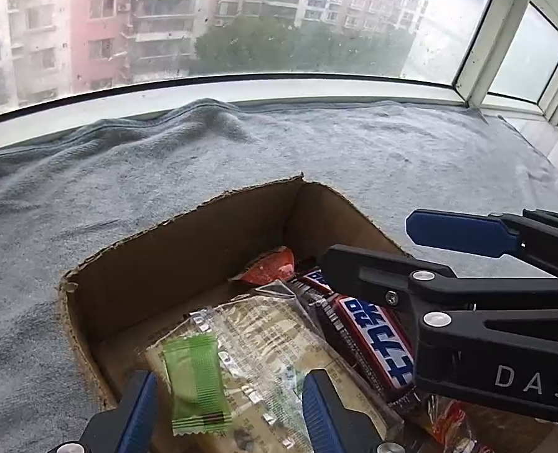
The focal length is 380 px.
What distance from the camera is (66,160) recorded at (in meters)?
0.290

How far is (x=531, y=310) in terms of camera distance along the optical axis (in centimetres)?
8.1

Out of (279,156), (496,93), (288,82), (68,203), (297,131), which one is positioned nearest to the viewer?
(68,203)

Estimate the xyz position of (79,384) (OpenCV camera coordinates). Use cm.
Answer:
(-10.5, 8.2, 17.0)

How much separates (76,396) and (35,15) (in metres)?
0.315

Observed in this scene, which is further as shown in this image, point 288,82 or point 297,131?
point 288,82

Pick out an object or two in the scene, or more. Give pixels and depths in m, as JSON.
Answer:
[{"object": "green candy", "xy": [196, 393], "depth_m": 0.146}, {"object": "cracker pack", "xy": [269, 427], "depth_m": 0.142}]

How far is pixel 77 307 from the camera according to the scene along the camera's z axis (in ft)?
0.502

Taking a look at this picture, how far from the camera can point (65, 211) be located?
0.836ft

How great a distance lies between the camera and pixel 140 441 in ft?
0.262

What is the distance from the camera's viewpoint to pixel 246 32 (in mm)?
402

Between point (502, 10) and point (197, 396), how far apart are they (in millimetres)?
812

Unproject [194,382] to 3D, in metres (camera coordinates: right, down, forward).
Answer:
(-0.035, 0.065, 0.149)

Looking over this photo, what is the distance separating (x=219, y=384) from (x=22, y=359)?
0.391 ft

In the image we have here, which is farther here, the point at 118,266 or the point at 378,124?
the point at 378,124

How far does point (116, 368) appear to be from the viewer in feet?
0.582

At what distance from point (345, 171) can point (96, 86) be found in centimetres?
26.6

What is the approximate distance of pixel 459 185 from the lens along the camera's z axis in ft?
1.442
